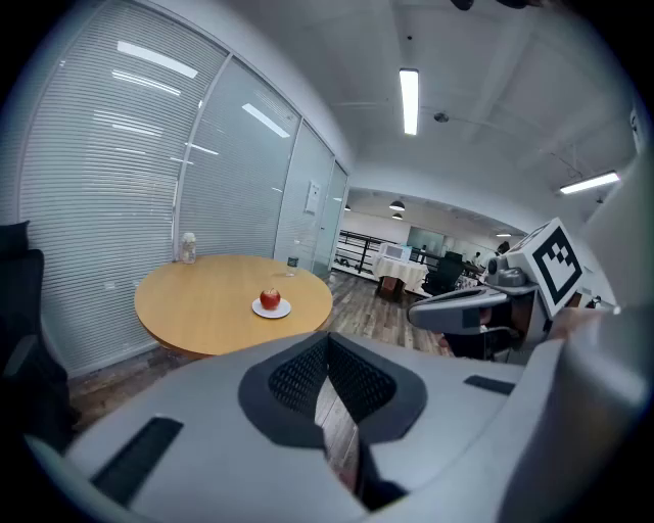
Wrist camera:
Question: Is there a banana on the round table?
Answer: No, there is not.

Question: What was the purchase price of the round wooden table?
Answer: Cannot be determined from the photo.

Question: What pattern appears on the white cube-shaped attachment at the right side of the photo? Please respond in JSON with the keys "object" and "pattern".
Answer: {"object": "white cube-shaped attachment", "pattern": "black-and-white square fiducial marker"}

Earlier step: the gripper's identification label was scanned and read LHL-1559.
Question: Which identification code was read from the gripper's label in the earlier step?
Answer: The identification code read from the gripper's label was LHL-1559.

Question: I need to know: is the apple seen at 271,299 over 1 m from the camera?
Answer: no

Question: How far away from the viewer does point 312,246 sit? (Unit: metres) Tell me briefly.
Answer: Point 312,246 sits 2.62 m from the camera.

